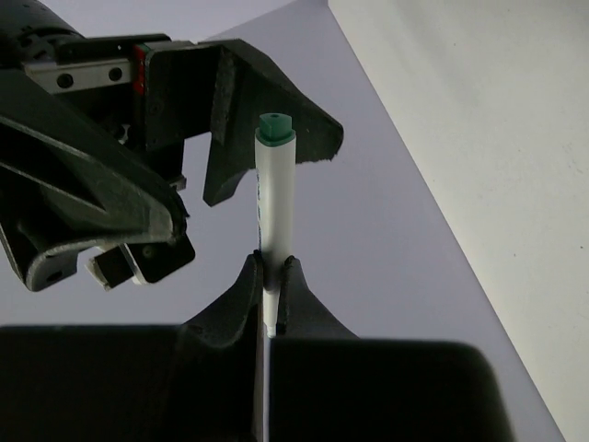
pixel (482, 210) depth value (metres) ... 0.471
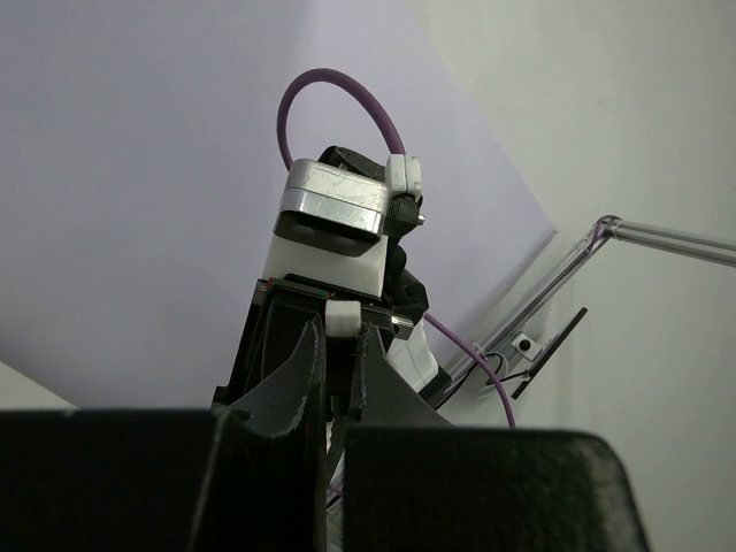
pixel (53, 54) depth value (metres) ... 0.647
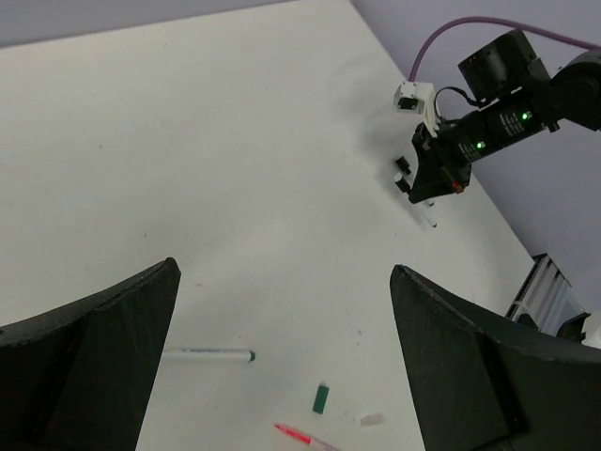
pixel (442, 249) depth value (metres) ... 0.643
